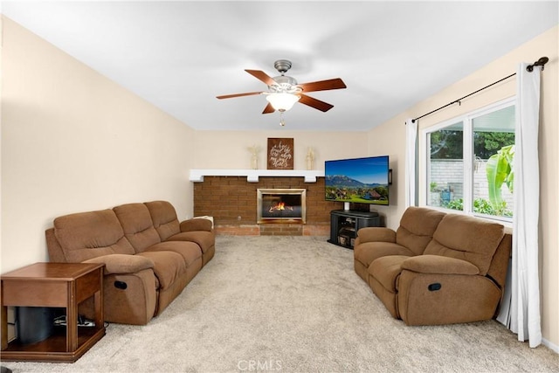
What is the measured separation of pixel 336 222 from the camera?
541 cm

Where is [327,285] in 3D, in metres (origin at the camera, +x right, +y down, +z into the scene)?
(0.57, 1.17, 3.26)

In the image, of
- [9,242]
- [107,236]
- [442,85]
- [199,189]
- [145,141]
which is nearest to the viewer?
[9,242]

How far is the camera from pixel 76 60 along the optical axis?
2.64 m

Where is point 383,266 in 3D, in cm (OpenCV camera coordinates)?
(103, 80, 273)

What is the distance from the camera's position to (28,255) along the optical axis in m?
2.18

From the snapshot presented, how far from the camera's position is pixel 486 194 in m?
2.94

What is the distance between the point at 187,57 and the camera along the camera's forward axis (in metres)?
2.57

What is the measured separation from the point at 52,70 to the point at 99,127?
2.33 ft

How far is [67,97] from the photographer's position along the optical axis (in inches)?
101

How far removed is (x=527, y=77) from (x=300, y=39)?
1.82m

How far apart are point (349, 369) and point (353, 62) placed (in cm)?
256

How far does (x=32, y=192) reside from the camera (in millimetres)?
2209

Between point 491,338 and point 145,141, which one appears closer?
point 491,338

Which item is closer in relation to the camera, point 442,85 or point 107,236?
point 107,236

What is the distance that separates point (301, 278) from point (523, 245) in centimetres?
222

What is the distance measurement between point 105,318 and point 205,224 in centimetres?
211

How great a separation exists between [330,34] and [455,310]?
2.50m

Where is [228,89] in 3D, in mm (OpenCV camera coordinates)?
(-634, -1203, 3420)

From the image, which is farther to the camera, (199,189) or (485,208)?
(199,189)

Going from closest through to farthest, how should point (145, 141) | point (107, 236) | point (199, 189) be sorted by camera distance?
point (107, 236)
point (145, 141)
point (199, 189)

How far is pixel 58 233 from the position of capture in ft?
7.56

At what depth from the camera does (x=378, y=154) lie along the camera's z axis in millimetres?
5602
